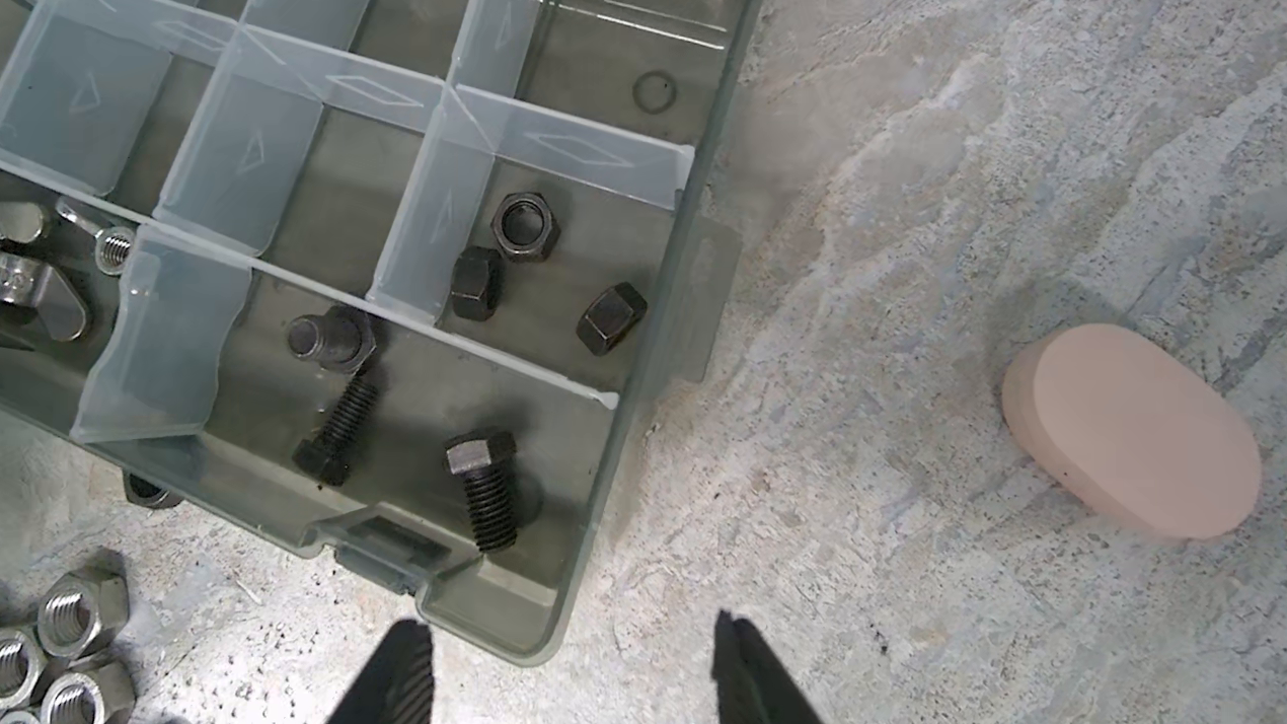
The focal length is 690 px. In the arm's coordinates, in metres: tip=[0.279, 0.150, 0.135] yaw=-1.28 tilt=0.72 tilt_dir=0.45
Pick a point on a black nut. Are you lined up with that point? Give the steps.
Black nut: at (616, 307)
Spot straight below the gripper: (614, 538)
Offset right in the picture ≈ 0.003 m
Offset up in the picture ≈ 0.066 m
Picture right, in the arm's axes = (cos(yaw), sin(yaw)) = (cos(-1.28), sin(-1.28)) = (0.287, -0.958)
Picture up, in the arm's axes = (-sin(yaw), cos(yaw)) = (0.958, 0.287)
Move = offset right * picture right + offset up * picture up = 0.003 * (0.287, -0.958) + 0.066 * (0.958, 0.287) = (0.064, 0.016) m
Goal = tip + move = (0.279, 0.150) + (0.064, 0.016) = (0.343, 0.166) m
Distance to move = sqrt(0.064^2 + 0.016^2) = 0.066 m
Lined up (within 0.02 m)? 0.066 >= 0.02, so no
